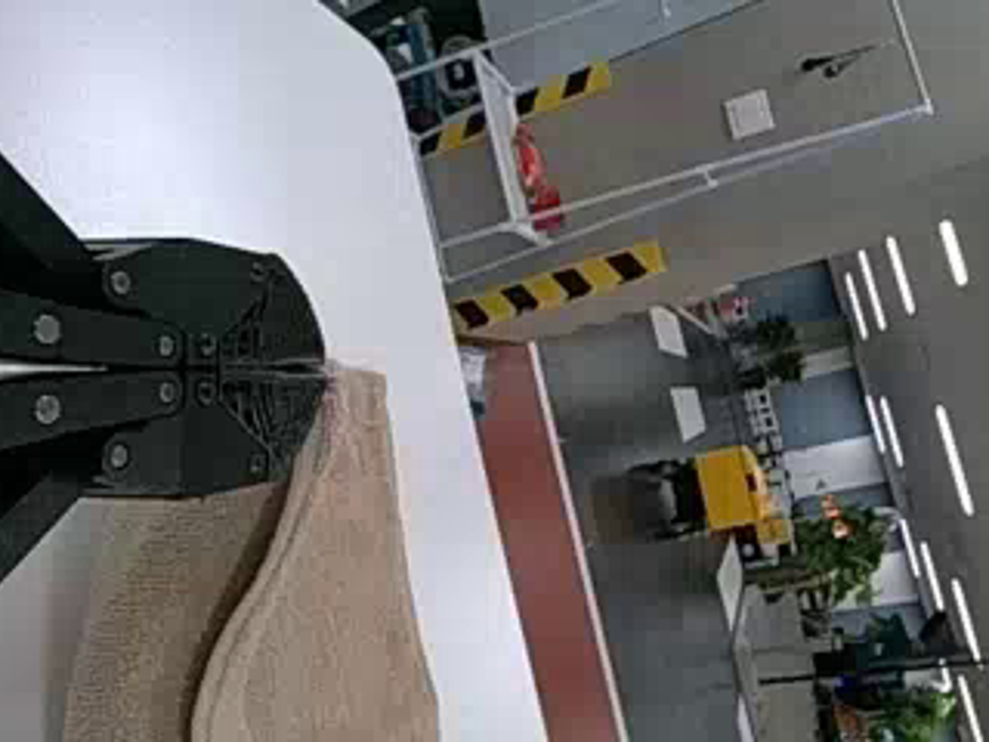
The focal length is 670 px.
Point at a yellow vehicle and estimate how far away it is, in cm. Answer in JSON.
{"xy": [721, 490], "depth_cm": 466.8}
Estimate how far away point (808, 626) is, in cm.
980.4
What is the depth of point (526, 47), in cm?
233.4
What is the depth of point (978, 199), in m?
2.246
